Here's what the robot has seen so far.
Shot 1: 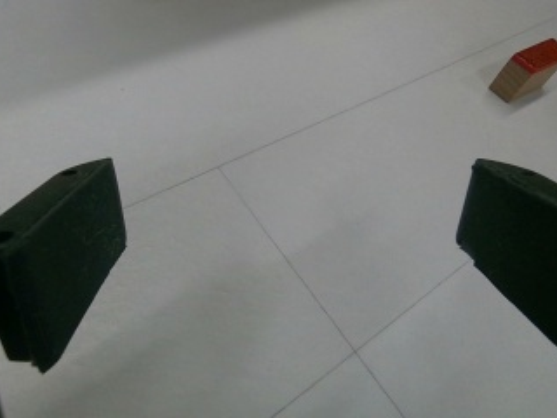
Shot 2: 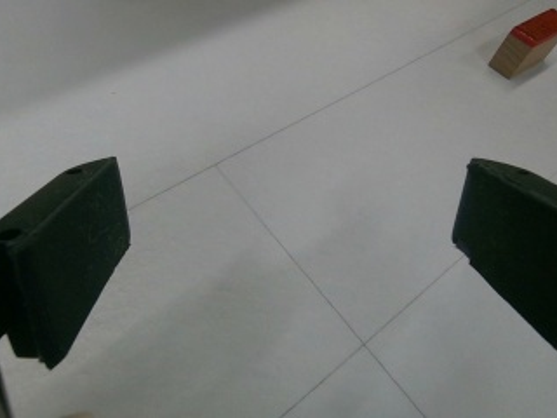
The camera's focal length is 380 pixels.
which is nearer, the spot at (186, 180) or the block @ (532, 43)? The spot at (186, 180).
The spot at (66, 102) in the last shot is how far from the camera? 17.3 cm.
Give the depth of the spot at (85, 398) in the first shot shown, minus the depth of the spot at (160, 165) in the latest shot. -4.9 cm.
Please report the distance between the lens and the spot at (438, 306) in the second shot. 14.0 cm.
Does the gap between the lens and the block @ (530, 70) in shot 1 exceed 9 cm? Yes.
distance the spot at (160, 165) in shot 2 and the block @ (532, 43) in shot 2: 19.4 cm.
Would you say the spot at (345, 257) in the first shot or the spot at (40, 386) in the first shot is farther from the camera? The spot at (345, 257) in the first shot.
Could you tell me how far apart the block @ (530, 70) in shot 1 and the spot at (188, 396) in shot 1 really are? 22.4 cm.
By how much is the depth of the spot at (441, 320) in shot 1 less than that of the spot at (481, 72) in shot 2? 7.2 cm.
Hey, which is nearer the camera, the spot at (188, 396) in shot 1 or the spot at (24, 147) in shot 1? The spot at (188, 396) in shot 1.
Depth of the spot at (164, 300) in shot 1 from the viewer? 13.1 cm.
